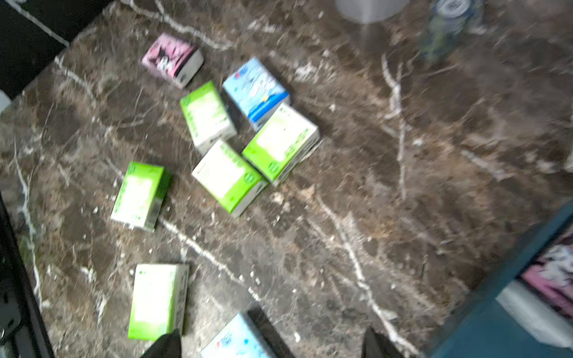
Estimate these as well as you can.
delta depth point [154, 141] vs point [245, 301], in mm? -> 90 millimeters behind.
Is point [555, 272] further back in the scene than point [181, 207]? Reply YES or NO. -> NO
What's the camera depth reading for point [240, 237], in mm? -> 302 millimeters.
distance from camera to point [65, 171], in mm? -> Approximately 386 millimeters.
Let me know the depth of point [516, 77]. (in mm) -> 298 millimeters from the camera.
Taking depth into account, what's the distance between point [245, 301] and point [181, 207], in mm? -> I'd say 137 millimeters.
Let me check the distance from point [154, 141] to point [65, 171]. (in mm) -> Approximately 159 millimeters.
